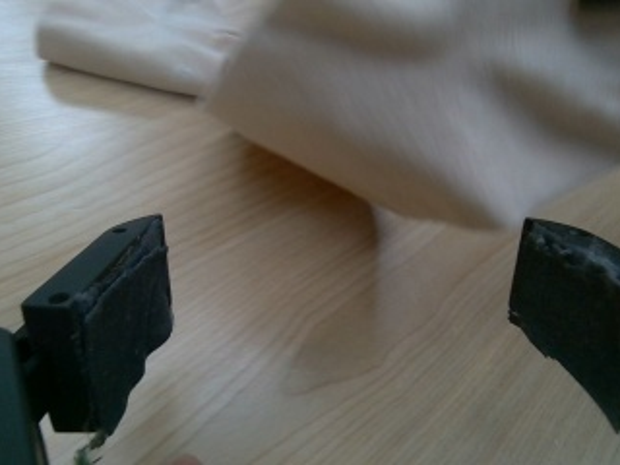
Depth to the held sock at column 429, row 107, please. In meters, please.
0.107m
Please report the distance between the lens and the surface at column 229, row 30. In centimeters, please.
23.2cm
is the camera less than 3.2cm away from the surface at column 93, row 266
nope
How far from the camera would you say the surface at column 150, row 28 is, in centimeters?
19.9cm
